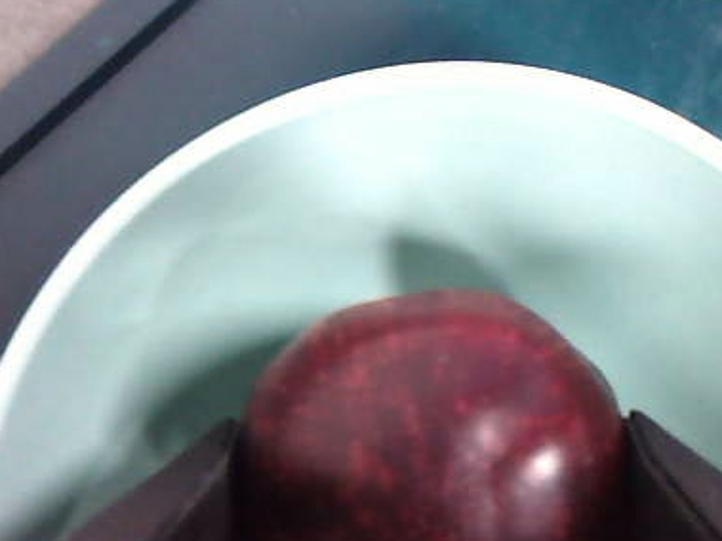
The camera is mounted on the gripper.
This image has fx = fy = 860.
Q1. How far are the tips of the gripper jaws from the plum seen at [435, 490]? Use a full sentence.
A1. Distance from the claw tips to the plum seen at [435, 490] is estimated at 2.1 cm.

